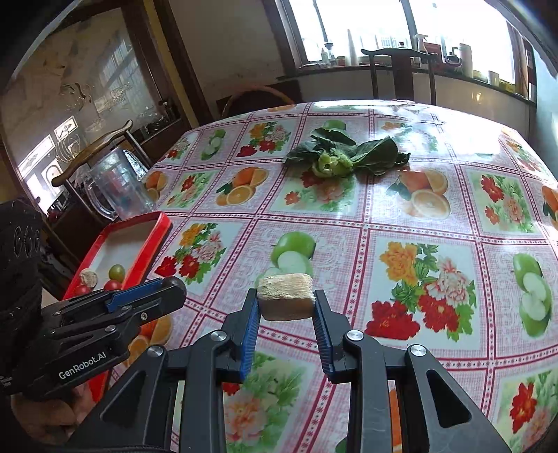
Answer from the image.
**The camera defines the axes x forward, y left, z up. What's the position of the pale beige chunk relative to it in centimeters?**
10.4, -0.1, -2.9

